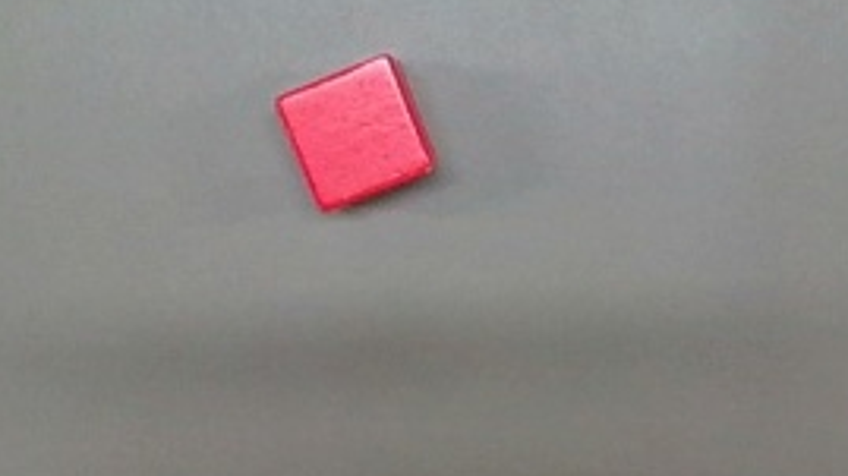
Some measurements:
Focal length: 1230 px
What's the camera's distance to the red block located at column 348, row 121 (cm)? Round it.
Roughly 48 cm.
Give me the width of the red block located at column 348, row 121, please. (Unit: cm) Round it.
Roughly 5 cm.
